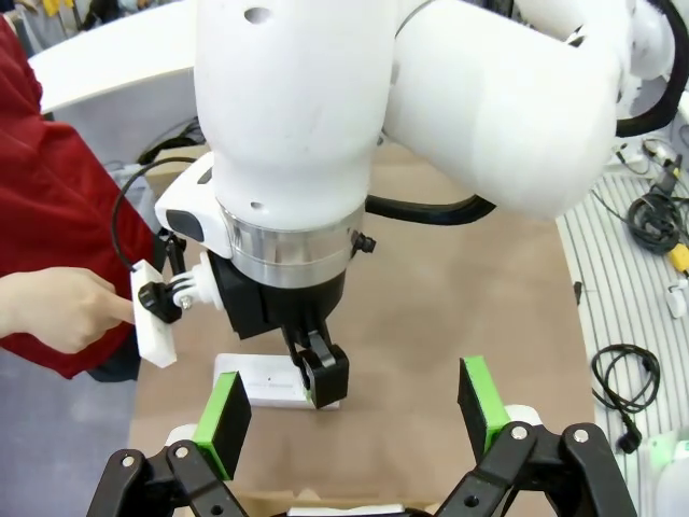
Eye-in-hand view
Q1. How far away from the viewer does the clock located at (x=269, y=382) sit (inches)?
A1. 15.1 inches

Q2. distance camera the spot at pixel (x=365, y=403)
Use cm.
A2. 43.9 centimeters

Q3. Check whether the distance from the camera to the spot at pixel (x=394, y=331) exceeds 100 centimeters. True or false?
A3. false

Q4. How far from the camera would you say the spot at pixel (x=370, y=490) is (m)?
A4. 0.387 meters

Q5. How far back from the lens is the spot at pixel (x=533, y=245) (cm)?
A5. 53.3 centimeters

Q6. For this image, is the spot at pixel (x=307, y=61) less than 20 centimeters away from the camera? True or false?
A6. true

